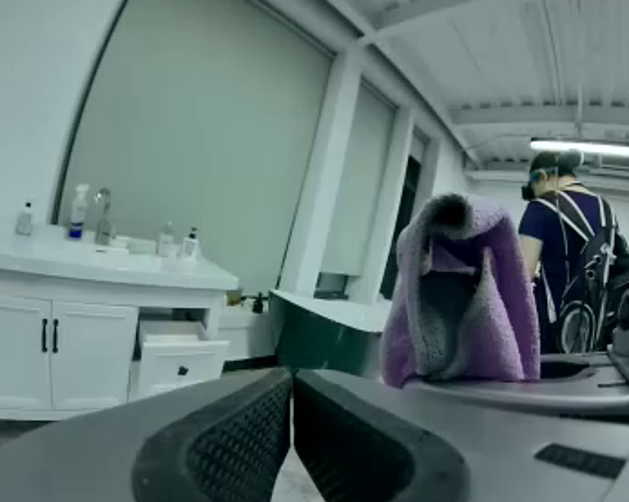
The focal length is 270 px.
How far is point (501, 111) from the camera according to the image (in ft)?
8.578

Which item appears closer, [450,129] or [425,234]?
[425,234]

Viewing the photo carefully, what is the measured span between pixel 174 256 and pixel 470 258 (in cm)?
137.5

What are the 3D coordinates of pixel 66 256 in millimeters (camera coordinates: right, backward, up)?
(-793, -680, -28)

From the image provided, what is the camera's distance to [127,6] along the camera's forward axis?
36.74 inches

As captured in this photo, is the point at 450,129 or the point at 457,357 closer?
the point at 457,357

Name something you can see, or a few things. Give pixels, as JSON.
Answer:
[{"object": "backpack", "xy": [584, 270]}]

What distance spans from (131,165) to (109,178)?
133 mm

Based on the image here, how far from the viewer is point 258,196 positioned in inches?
71.97

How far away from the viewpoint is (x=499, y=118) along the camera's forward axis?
8.628 ft

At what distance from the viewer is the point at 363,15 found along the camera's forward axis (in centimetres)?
164.5

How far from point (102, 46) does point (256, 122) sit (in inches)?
40.17

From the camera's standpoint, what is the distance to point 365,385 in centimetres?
9.6

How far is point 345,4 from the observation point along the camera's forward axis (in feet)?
4.966

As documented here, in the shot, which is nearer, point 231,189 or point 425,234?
point 425,234

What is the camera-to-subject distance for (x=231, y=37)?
1.386 m

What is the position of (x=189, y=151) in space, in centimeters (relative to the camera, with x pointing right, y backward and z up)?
(-71.6, -141.7, 57.6)

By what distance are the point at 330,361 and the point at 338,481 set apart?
153.8cm
